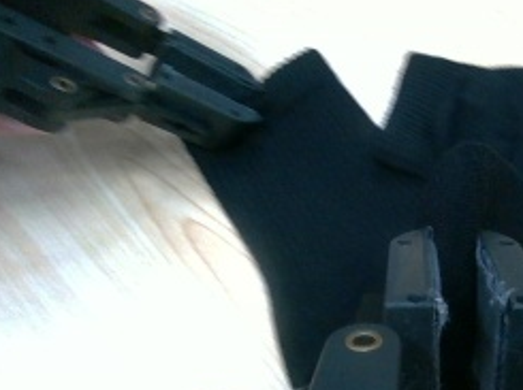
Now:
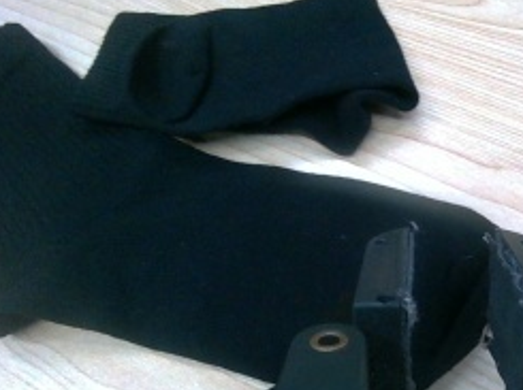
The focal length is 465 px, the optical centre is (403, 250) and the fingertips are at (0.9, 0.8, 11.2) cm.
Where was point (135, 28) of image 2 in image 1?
[432, 73]
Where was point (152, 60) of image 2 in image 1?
[453, 113]
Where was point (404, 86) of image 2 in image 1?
out of view
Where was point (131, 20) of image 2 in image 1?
[426, 63]
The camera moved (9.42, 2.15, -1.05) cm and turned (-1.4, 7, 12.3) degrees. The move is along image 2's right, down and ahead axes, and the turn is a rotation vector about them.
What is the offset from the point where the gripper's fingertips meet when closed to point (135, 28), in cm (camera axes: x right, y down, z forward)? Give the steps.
In image 1: (432, 73)
Lens distortion: small
Corrected for the turn = (432, 73) rotated by (1.4, -7, -12.3) degrees = (335, 63)
Disparity in x = 335 - 135 = 200 px
Pixels from centre = 335 - 403 = -68 px
Depth = (focal length * move right - pixels from centre * move ahead) / disparity = (465 * 9.42 - (-68) * (-1.05)) / 200 = (4380.3 - 71.4) / 200 = 4308.9 / 200 = 21.5 cm
Right of the camera ~ -12.5 cm
Down from the camera ~ -10.5 cm
From the fingertips = (right, down, depth) - fingertips = (-12.5, -10.5, 21.5) - (0.9, 0.8, 11.2) = (-13.4, -11.3, 10.3) cm
Between the fingers? no
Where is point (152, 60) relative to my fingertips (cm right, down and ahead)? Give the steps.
In image 1: (453, 113)
Lens distortion: small
Corrected for the turn = (453, 113) rotated by (1.4, -7, -12.3) degrees = (365, 99)
Disparity in x = 365 - 152 = 213 px
Pixels from centre = 365 - 403 = -38 px
Depth = (focal length * move right - pixels from centre * move ahead) / disparity = (465 * 9.42 - (-38) * (-1.05)) / 213 = (4380.3 - 39.9) / 213 = 4340.4 / 213 = 20.4 cm
Right of the camera = (x - centre x) * depth / focal length = (152 - 403) * 20.4 / 465 = -11.0 cm
Down from the camera = (y - centre y) * depth / focal length = (60 - 250) * 20.4 / 465 = -8.3 cm
From the fingertips = (right, down, depth) - fingertips = (-11.0, -8.3, 20.4) - (0.9, 0.8, 11.2) = (-11.9, -9.1, 9.2) cm
Between the fingers? no
